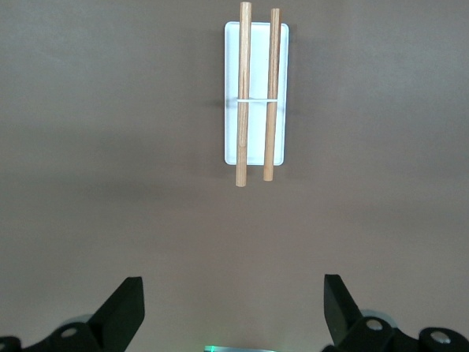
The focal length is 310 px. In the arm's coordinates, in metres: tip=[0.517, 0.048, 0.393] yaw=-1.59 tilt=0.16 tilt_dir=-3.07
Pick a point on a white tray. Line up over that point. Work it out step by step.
White tray: at (260, 30)
Where the gripper would land: (244, 164)
Gap right in the image: about 0.029 m
Gap up in the image: about 0.195 m
Image right, in the arm's axes = (cos(yaw), sin(yaw)) = (cos(-1.59), sin(-1.59)) = (-0.019, -1.000)
Image up, in the arm's axes = (-sin(yaw), cos(yaw)) = (1.000, -0.019)
Move = gap right * image right + gap up * image up = 0.029 * (-0.019, -1.000) + 0.195 * (1.000, -0.019) = (0.194, -0.033) m
Target = tip + move = (0.517, 0.048) + (0.194, -0.033) = (0.711, 0.015) m
Length of the move = sqrt(0.194^2 + (-0.033)^2) = 0.197 m
Lined up already (within 0.02 m)? 0.197 >= 0.02, so no
